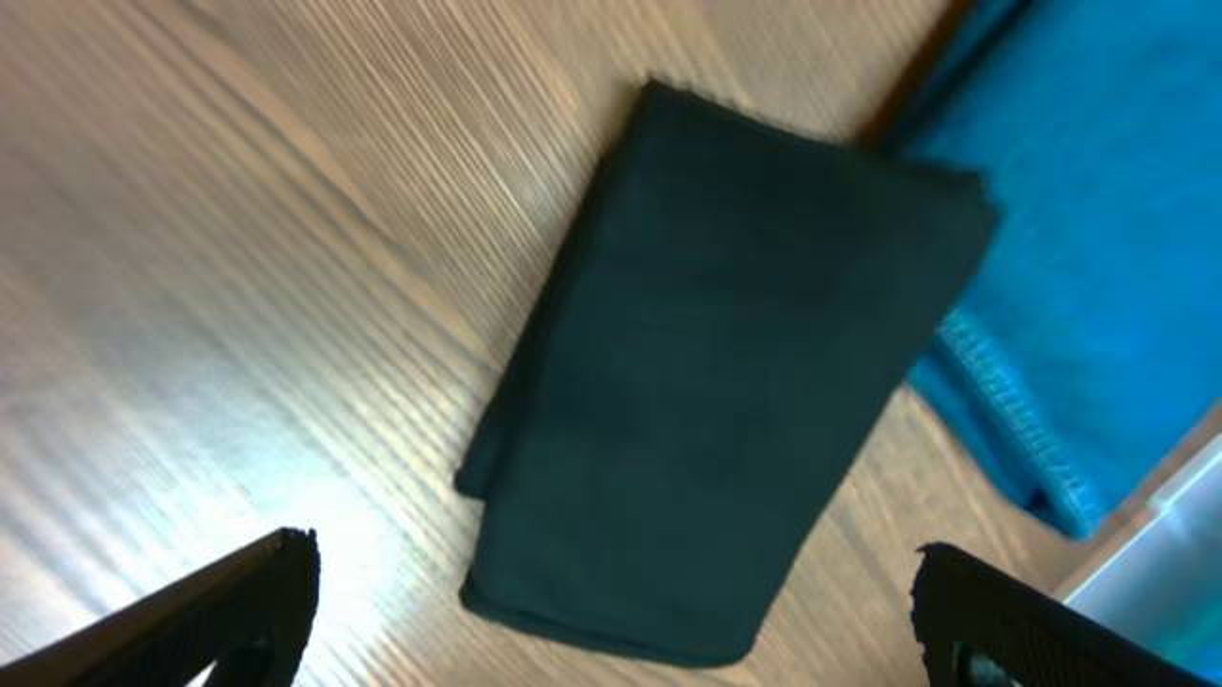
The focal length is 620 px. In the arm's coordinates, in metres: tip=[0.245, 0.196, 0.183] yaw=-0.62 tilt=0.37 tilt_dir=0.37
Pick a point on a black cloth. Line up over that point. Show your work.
Black cloth: pixel (770, 256)
Spot straight below the gripper: (533, 377)
Gap right in the picture ≈ 0.084 m
Gap up in the picture ≈ 0.046 m
Picture right, in the arm's axes = (cos(yaw), sin(yaw)) = (cos(-0.62), sin(-0.62)) = (0.814, -0.581)
Picture up, in the arm's axes = (-sin(yaw), cos(yaw)) = (0.581, 0.814)
Move = gap right × picture right + gap up × picture up = 0.084 × (0.814, -0.581) + 0.046 × (0.581, 0.814) = (0.095, -0.011) m
New position = tip + move = (0.245, 0.196) + (0.095, -0.011) = (0.340, 0.185) m
Length of the move = √(0.095² + (-0.011)²) = 0.096 m
Lined up to begin with (within 0.02 m)? 0.096 ≥ 0.02, so no
